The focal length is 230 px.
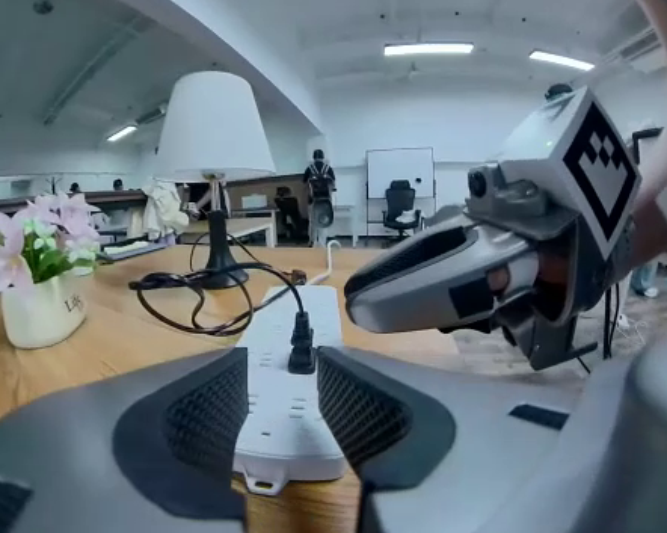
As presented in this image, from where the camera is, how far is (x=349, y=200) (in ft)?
13.931

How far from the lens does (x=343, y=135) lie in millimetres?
3865

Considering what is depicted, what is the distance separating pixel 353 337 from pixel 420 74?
493.8 cm

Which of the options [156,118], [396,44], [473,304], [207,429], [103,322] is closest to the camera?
[207,429]

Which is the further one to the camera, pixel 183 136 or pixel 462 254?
pixel 183 136

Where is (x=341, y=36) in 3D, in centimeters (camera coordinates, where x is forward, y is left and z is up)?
(241.3, -28.6, 334.1)

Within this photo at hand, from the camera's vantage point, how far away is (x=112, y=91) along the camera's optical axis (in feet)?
6.641

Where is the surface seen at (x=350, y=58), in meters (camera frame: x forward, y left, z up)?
(2.888, -0.438, 3.387)

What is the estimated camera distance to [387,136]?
3779 millimetres

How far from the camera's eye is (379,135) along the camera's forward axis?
378.8cm

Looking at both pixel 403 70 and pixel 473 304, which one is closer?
pixel 473 304

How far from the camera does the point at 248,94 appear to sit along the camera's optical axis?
0.281 m

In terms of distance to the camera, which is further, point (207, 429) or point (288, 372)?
point (288, 372)

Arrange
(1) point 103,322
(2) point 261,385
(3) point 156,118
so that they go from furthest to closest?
(3) point 156,118 → (1) point 103,322 → (2) point 261,385

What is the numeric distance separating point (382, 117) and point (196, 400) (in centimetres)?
464.6

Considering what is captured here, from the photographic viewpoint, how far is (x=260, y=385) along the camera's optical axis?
0.134 metres

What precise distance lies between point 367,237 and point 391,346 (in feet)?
13.864

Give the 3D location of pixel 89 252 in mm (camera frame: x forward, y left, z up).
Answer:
(179, 287, 7)

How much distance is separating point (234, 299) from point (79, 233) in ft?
0.735

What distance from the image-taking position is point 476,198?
14.1 centimetres

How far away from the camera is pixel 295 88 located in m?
2.363

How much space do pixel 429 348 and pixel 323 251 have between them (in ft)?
1.327

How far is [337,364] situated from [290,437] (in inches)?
1.91
